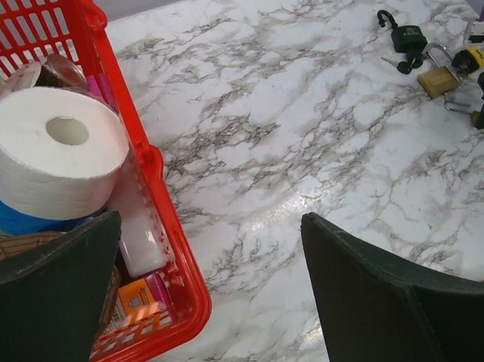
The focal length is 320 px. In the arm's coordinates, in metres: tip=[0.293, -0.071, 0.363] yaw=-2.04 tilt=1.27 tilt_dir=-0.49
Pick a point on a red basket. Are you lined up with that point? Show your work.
Red basket: at (16, 22)
Spot straight below the gripper: (201, 284)
Error right in the picture ≈ -0.247 m
Error up in the picture ≈ 0.306 m
Picture right, in the arm's axes = (cos(yaw), sin(yaw)) = (cos(-2.04), sin(-2.04)) = (-0.452, -0.892)
Picture up, in the arm's axes = (-sin(yaw), cos(yaw)) = (0.892, -0.452)
Move = error right × picture right + error up × picture up = -0.247 × (-0.452, -0.892) + 0.306 × (0.892, -0.452) = (0.385, 0.082) m
New position = tip + move = (0.293, -0.071) + (0.385, 0.082) = (0.678, 0.011) m
Length of the move = √(0.385² + 0.082²) = 0.394 m
Lined up (within 0.02 m)? 0.394 ≥ 0.02, so no
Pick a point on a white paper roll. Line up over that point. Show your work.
White paper roll: at (57, 144)
Spot straight below the gripper: (201, 284)
Error right in the picture ≈ -0.123 m
Error up in the picture ≈ 0.090 m
Picture right, in the arm's axes = (cos(yaw), sin(yaw)) = (cos(-2.04), sin(-2.04)) = (-0.452, -0.892)
Picture up, in the arm's axes = (-sin(yaw), cos(yaw)) = (0.892, -0.452)
Move = error right × picture right + error up × picture up = -0.123 × (-0.452, -0.892) + 0.090 × (0.892, -0.452) = (0.136, 0.069) m
New position = tip + move = (0.293, -0.071) + (0.136, 0.069) = (0.429, -0.002) m
Length of the move = √(0.136² + 0.069²) = 0.153 m
Lined up to begin with (within 0.02 m)? 0.153 ≥ 0.02, so no
